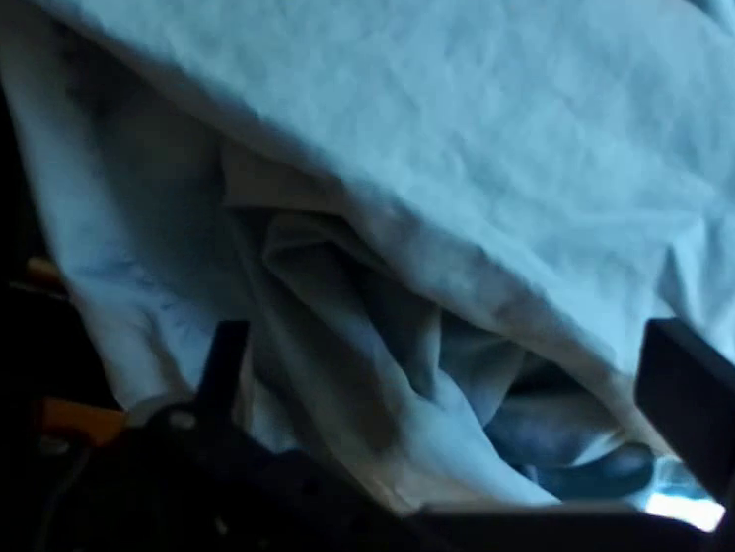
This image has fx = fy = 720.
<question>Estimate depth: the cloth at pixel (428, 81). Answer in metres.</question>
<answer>0.192</answer>
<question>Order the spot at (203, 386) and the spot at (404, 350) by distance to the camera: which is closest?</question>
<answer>spot at (203, 386)</answer>
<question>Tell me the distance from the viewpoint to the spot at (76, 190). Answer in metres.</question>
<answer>0.206</answer>
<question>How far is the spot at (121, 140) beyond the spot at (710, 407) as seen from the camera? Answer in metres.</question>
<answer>0.075</answer>
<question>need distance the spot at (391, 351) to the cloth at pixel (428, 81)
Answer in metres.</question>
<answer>0.076</answer>
